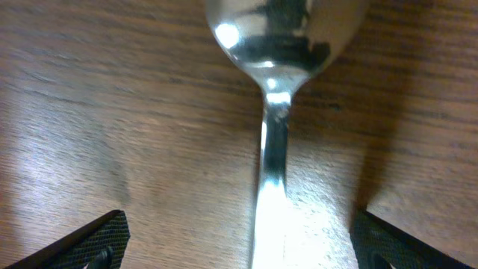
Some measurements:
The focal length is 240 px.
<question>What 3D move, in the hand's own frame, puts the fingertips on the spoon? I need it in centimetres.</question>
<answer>The move is 1.3 centimetres to the right, 6.8 centimetres up and 0.2 centimetres back.</answer>
